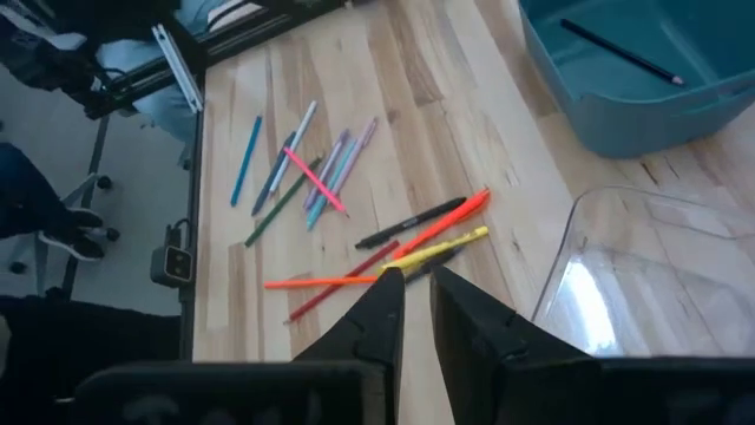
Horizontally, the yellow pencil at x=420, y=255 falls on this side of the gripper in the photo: right
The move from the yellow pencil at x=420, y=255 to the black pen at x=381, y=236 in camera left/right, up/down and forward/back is 1.7 in left, 0.8 in up and 1.2 in forward.
